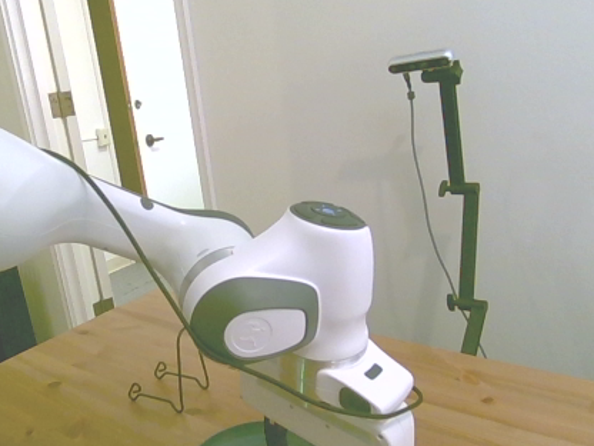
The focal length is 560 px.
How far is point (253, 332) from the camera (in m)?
0.449
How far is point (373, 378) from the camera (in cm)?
50.1
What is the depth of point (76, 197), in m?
0.456
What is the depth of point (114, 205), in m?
0.502
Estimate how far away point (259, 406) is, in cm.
61.1
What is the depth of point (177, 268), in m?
0.514
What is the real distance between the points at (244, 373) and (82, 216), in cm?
25.6
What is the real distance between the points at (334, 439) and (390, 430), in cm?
7.5
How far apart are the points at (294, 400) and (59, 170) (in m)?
0.328
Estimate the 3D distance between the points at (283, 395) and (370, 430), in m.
0.100
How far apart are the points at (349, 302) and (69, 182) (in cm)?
25.2
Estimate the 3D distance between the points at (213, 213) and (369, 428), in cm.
25.1
